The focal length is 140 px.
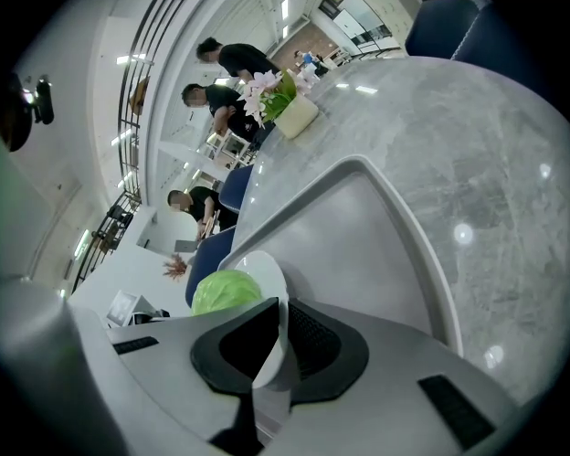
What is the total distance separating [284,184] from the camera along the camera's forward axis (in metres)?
0.29

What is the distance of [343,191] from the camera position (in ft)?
0.46

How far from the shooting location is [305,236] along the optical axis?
0.16 metres

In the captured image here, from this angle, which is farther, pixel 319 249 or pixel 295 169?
pixel 295 169

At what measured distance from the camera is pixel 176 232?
4.39 meters

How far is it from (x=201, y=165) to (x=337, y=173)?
320.8cm

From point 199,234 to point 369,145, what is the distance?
1487 mm

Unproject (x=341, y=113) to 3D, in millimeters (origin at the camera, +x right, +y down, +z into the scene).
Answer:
(116, -237, 228)

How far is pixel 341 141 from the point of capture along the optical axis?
0.20m

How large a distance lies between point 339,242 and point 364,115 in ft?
0.72

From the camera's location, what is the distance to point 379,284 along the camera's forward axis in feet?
0.27

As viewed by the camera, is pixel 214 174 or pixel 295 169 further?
pixel 214 174

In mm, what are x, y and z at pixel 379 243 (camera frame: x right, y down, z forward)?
(73, 12, 94)

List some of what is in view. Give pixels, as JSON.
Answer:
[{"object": "cabbage", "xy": [226, 291]}, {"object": "plate", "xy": [263, 270]}]

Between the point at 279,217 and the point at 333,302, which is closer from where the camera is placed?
the point at 333,302

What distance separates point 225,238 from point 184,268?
0.74 meters

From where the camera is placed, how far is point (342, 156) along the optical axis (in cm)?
18.2

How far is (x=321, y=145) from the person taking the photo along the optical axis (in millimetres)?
237
